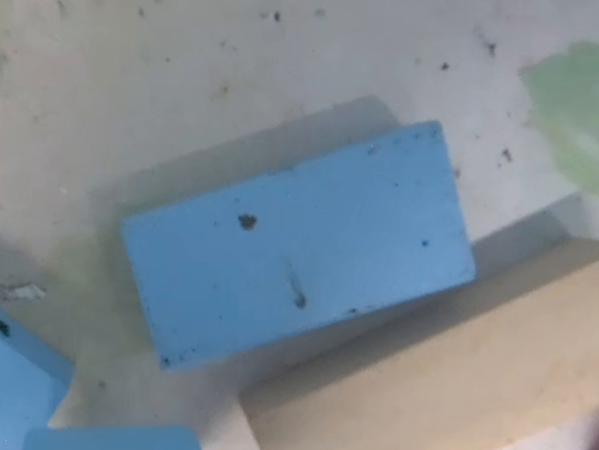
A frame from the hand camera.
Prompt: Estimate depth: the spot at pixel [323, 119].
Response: approximately 0.135 metres

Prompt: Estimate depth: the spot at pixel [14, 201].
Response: approximately 0.119 metres

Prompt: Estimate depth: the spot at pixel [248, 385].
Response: approximately 0.135 metres

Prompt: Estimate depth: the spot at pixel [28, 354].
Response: approximately 0.111 metres

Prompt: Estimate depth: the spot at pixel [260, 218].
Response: approximately 0.119 metres

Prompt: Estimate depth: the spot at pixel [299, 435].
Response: approximately 0.125 metres

